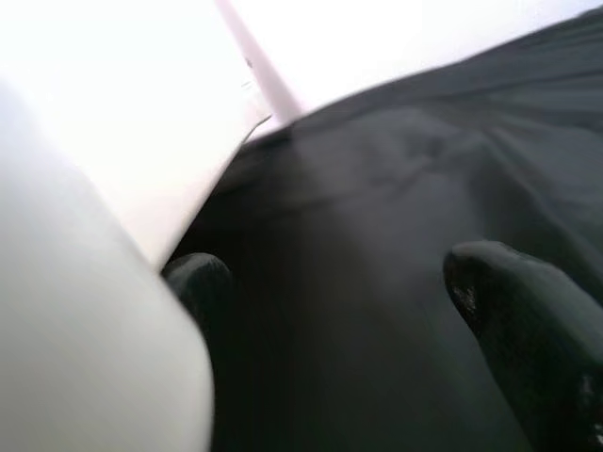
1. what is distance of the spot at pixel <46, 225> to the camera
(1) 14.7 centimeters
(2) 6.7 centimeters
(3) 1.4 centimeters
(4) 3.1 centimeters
2
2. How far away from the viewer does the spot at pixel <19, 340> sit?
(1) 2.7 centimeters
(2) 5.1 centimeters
2
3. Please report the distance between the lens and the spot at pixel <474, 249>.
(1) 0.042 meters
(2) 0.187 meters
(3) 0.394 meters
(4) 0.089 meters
4
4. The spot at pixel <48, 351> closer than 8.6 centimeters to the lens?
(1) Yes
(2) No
1
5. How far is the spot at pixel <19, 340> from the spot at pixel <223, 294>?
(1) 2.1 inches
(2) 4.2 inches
1
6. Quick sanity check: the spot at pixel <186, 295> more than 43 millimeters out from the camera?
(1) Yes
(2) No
1
